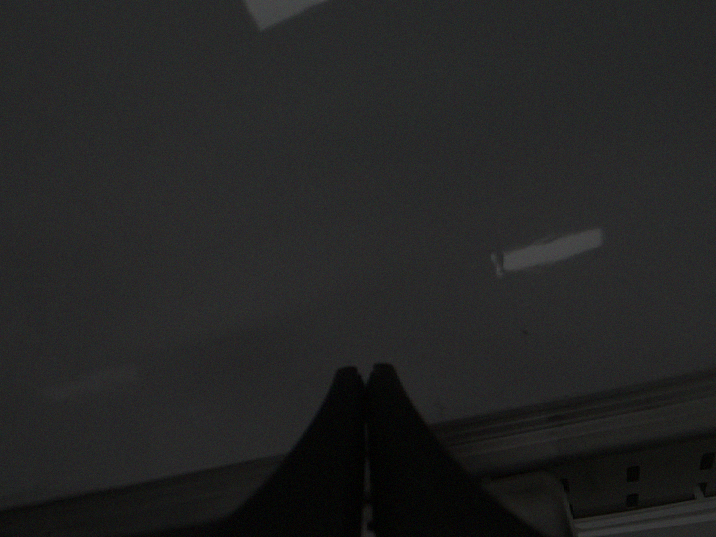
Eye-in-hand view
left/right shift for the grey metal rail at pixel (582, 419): 0.073 m to the right
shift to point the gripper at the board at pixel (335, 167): 0.009 m to the left and 0.033 m up
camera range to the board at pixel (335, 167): 0.191 m
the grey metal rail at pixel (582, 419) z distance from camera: 0.183 m
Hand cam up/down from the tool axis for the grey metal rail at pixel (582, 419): down
